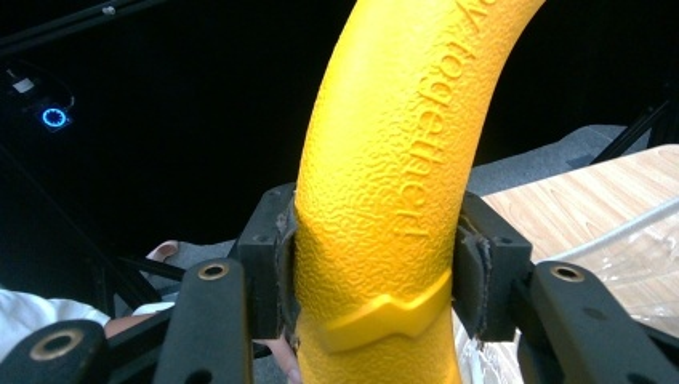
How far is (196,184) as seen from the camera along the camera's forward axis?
1.342 metres

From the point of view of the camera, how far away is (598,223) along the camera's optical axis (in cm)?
43.4

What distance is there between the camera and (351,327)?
7.7 centimetres

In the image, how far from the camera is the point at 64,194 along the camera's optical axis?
3.818ft

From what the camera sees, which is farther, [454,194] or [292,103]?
[292,103]

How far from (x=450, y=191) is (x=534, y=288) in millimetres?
25

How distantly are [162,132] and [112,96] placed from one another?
173 millimetres

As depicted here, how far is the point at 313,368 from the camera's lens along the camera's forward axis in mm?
87

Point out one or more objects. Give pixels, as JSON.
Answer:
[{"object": "ring", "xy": [399, 160]}]

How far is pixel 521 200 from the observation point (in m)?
0.501

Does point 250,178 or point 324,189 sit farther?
point 250,178

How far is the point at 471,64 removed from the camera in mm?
72

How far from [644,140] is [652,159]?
1.157 m

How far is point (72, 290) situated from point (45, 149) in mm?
496

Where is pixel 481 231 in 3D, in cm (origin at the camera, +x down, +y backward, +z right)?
(0.9, -7.9, 3.2)

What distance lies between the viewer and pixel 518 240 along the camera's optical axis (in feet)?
0.243

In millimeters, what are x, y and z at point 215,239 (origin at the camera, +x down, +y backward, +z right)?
(214, -1560, -554)
